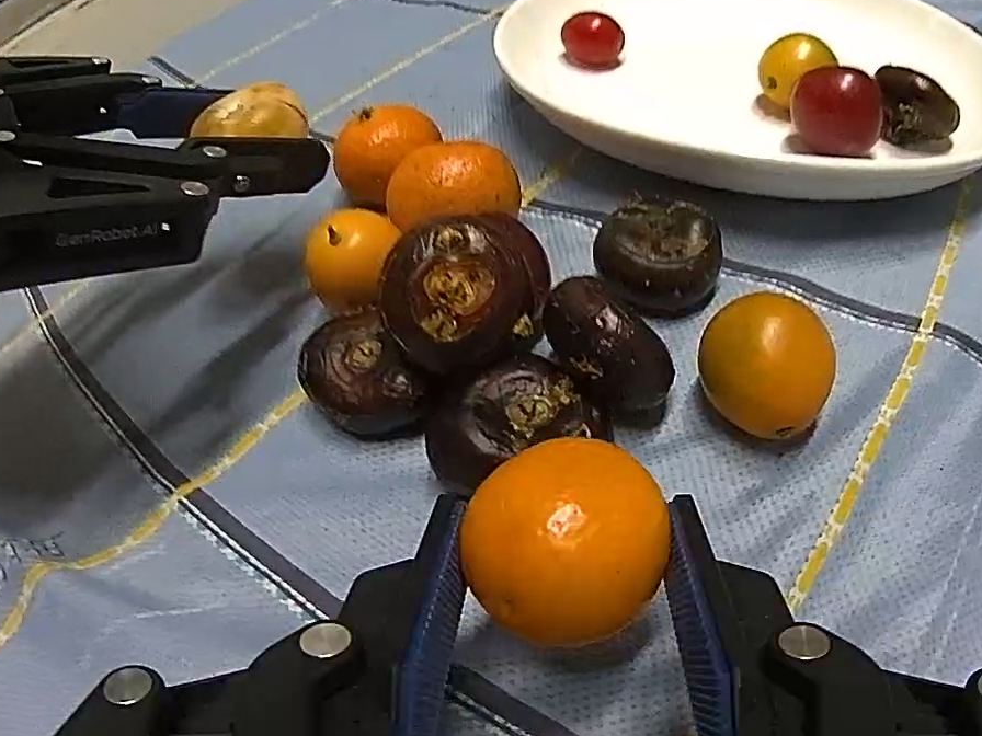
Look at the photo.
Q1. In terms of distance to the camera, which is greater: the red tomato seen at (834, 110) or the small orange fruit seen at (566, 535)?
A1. red tomato

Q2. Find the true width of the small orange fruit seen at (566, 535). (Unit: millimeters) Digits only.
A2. 34

